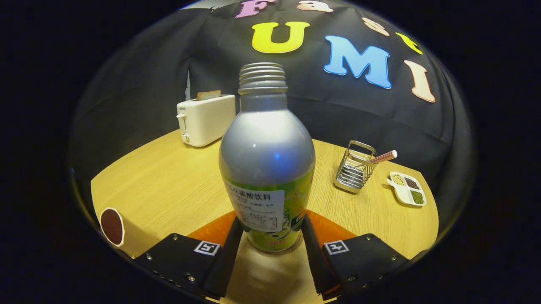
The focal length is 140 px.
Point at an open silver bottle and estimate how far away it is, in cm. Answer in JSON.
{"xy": [267, 147], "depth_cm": 6.7}
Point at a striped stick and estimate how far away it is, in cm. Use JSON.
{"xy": [382, 157], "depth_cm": 18.2}
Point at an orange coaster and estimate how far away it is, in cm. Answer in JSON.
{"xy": [213, 230], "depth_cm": 9.3}
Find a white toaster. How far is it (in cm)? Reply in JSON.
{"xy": [206, 120], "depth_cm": 37.3}
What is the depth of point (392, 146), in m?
0.42
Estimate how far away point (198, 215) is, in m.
0.20
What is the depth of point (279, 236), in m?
0.10
